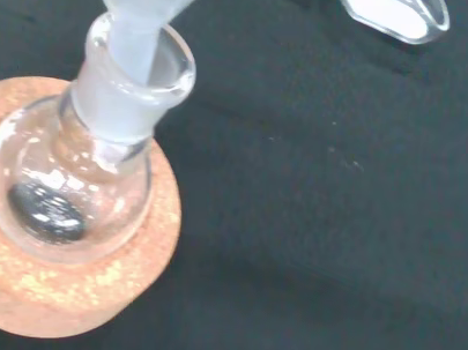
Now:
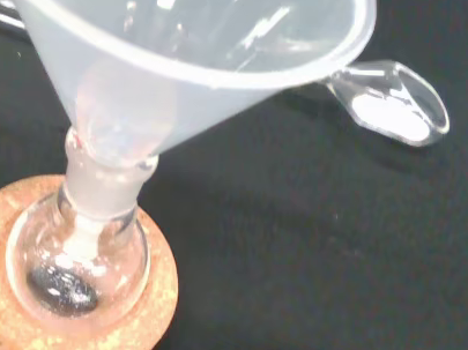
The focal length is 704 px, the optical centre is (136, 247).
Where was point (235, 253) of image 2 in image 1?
[230, 166]
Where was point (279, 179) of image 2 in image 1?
[273, 81]
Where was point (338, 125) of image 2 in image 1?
[331, 18]
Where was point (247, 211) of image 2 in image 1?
[242, 118]
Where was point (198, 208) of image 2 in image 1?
[188, 115]
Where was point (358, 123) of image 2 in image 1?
[353, 16]
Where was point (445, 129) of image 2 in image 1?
[444, 27]
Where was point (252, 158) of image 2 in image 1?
[245, 57]
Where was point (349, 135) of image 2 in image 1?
[343, 30]
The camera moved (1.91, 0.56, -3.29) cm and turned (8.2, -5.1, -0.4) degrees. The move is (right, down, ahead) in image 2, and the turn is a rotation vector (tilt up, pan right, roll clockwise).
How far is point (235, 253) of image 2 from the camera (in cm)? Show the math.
In image 1: (230, 166)
Lens distortion: small
Without the rotation = (230, 166) rotated by (-8.2, 5.1, 0.4) degrees = (294, 268)
Disparity in x = 294 - 235 = 59 px
Pixels from centre = 294 - 136 = 158 px
Depth = (focal length · move right - pixels from centre · move ahead) / disparity = (704 · 1.91 - 158 · (-3.29)) / 59 = (1344.64 - (-519.82)) / 59 = 1864.46 / 59 = 31.6 cm
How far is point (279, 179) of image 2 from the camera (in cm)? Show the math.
In image 1: (273, 81)
Lens distortion: small
Without the rotation = (273, 81) rotated by (-8.2, 5.1, 0.4) degrees = (336, 183)
Disparity in x = 336 - 279 = 57 px
Pixels from centre = 336 - 136 = 200 px
Depth = (focal length · move right - pixels from centre · move ahead) / disparity = (704 · 1.91 - 200 · (-3.29)) / 57 = (1344.64 - (-658)) / 57 = 2002.64 / 57 = 35.1 cm
